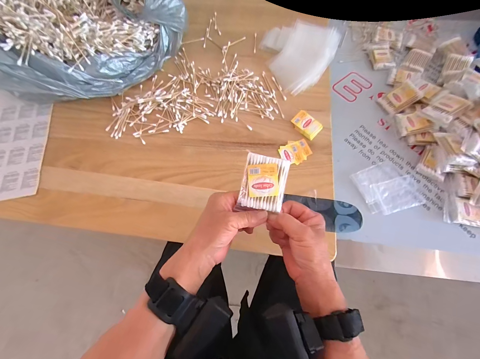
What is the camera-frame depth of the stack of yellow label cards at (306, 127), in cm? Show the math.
Edges: (295, 114), (317, 134)
True size across the line of sight ≈ 6.4 cm
Size in pixels = √((317 − 295)² + (134 − 114)²) = 30 px
Focal length ≈ 210 px
Depth = focal length × true size ÷ size in pixels = 210 × 6.4 ÷ 30 = 44.8 cm
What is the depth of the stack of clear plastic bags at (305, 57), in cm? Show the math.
Edges: (259, 44), (339, 44)
True size across the line of sight ≈ 19.5 cm
Size in pixels = 339 − 259 = 80 px
Depth = focal length × true size ÷ size in pixels = 210 × 19.5 ÷ 80 = 51.2 cm
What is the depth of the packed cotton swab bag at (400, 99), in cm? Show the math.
Edges: (383, 108), (416, 87)
True size across the line of sight ≈ 9.4 cm
Size in pixels = √((416 − 383)² + (108 − 87)²) = 39 px
Depth = focal length × true size ÷ size in pixels = 210 × 9.4 ÷ 39 = 50.6 cm
